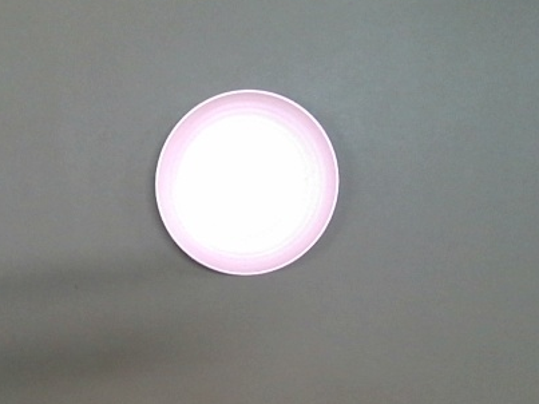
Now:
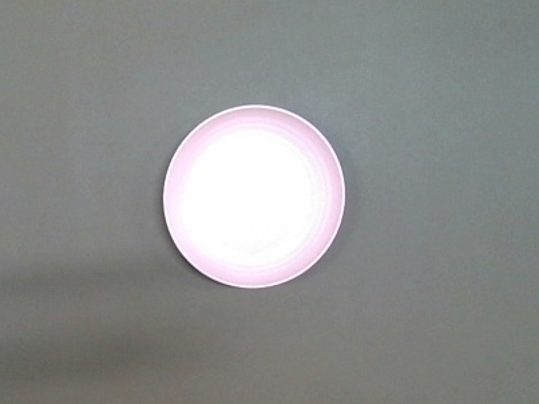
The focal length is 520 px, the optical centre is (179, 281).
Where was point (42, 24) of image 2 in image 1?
[29, 14]
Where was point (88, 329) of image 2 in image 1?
[85, 320]
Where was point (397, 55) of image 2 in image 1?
[390, 35]
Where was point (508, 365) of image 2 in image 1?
[509, 348]
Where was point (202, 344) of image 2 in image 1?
[199, 333]
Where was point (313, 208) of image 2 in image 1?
[307, 192]
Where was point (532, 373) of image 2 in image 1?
[534, 356]
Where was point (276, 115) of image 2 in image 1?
[267, 100]
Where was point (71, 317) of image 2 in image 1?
[67, 309]
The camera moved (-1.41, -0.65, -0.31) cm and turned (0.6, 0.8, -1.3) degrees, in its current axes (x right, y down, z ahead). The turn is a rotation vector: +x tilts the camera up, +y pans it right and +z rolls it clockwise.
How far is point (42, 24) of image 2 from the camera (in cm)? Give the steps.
Same point in image 1: (29, 14)
Lens distortion: small
Without the rotation = (29, 14) rotated by (-0.6, -0.8, 1.3) degrees = (28, 16)
Shift in x = 28 − 42 = -14 px
Pixels from centre = 28 − 179 = -151 px
Depth = (focal length × move right − pixels from centre × move ahead) / shift = (520 × (-1.41) − (-151) × (-0.31)) / (-14) = (-733.2 − 46.81) / (-14) = -780.01 / (-14) = 55.7 cm
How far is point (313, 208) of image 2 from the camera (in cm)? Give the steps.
Same point in image 1: (307, 192)
Lens distortion: small
Without the rotation = (307, 192) rotated by (-0.6, -0.8, 1.3) degrees = (301, 201)
Shift in x = 301 − 313 = -12 px
Pixels from centre = 301 − 179 = 122 px
Depth = (focal length × move right − pixels from centre × move ahead) / shift = (520 × (-1.41) − 122 × (-0.31)) / (-12) = (-733.2 − (-37.82)) / (-12) = -695.38 / (-12) = 57.9 cm
